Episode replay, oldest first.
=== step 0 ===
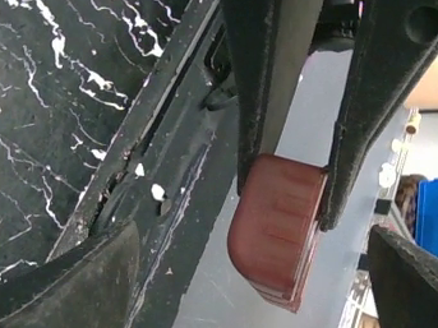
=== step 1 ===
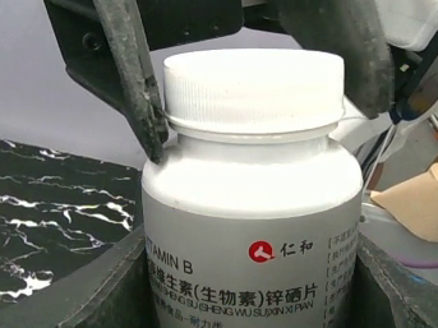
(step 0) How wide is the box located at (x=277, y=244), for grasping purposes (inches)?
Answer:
1.0in
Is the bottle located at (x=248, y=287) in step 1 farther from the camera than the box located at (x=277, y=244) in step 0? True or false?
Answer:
false
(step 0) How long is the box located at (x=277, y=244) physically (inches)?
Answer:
1.5in
